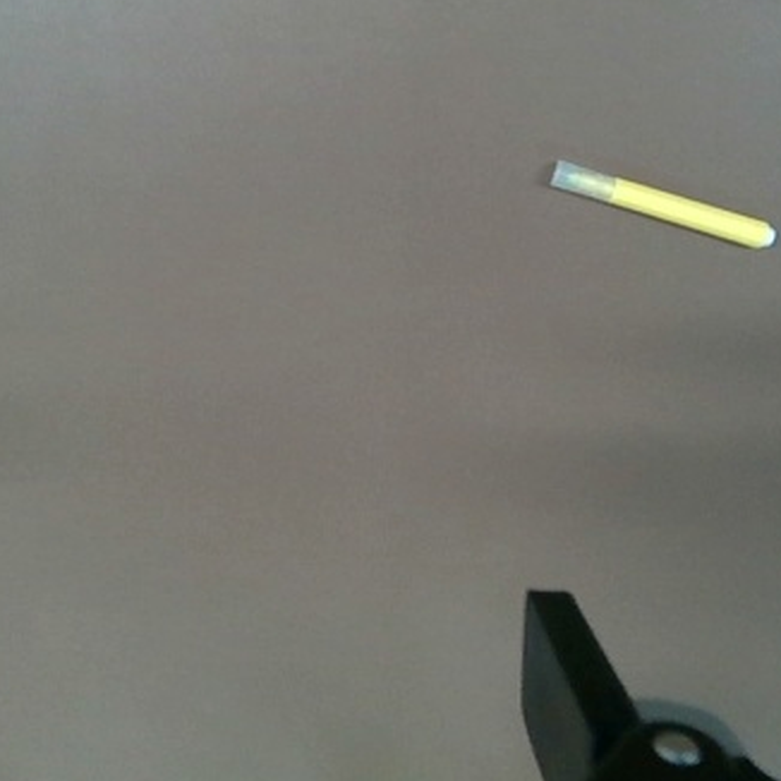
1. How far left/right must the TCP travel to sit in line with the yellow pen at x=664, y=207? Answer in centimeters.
Lining my fingers up with the yellow pen at x=664, y=207 takes a sideways move of 21.5 centimeters right.
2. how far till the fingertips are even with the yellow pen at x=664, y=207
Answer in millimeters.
To be level with the yellow pen at x=664, y=207, the gripper must still advance 385 millimeters.
